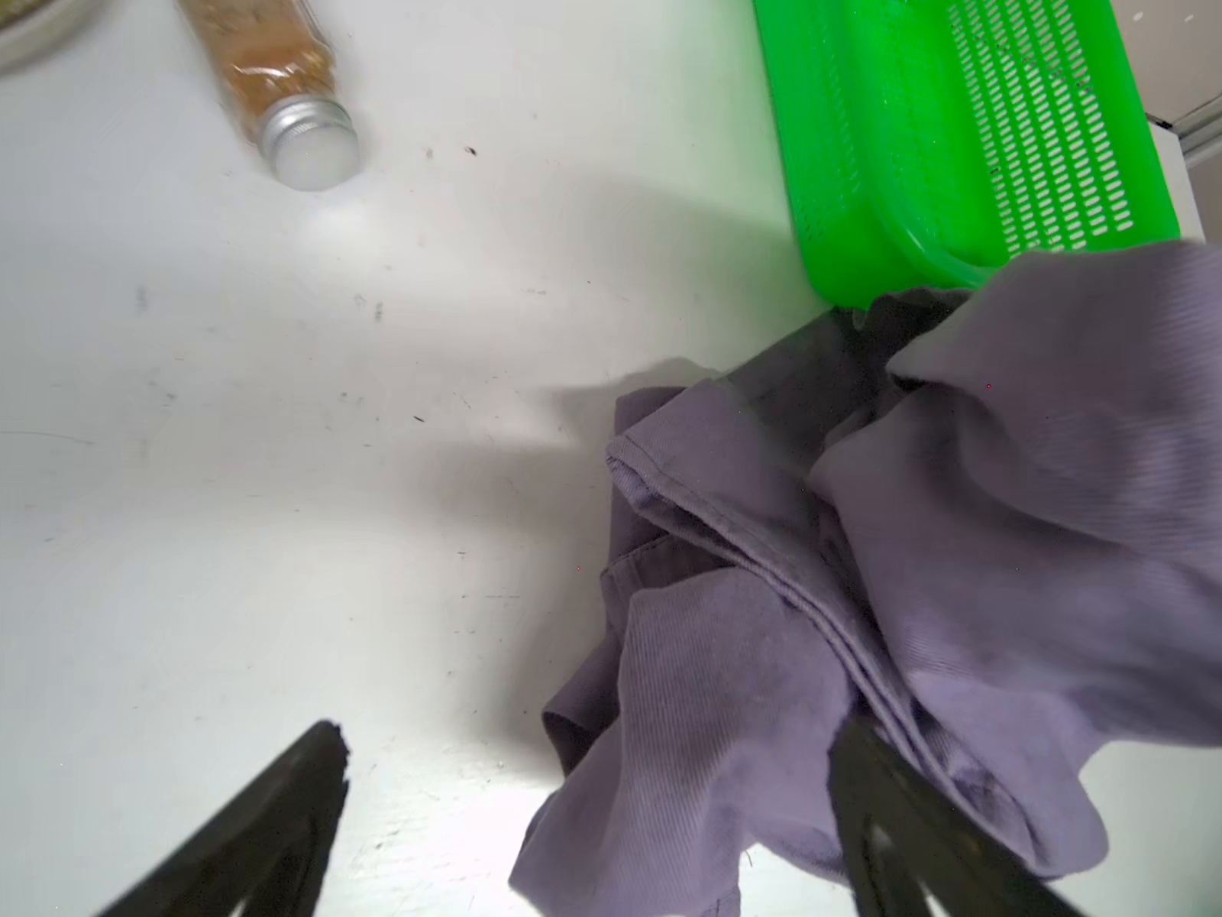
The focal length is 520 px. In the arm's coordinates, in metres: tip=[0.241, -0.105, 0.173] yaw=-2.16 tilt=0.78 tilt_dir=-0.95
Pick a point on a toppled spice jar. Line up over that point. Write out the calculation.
Toppled spice jar: at (269, 52)
Spot straight below the gripper: (469, 649)
Error right in the image ≈ -0.105 m
Error up in the image ≈ 0.234 m
Image right, in the arm's axes = (cos(yaw), sin(yaw)) = (cos(-2.16), sin(-2.16)) = (-0.556, -0.831)
Image up, in the arm's axes = (-sin(yaw), cos(yaw)) = (0.831, -0.556)
Move = error right * image right + error up * image up = -0.105 * (-0.556, -0.831) + 0.234 * (0.831, -0.556) = (0.253, -0.043) m
Target = tip + move = (0.241, -0.105) + (0.253, -0.043) = (0.494, -0.148) m
Distance to move = sqrt(0.253^2 + (-0.043)^2) = 0.257 m
Already lined up (within 0.02 m)? 0.257 >= 0.02, so no
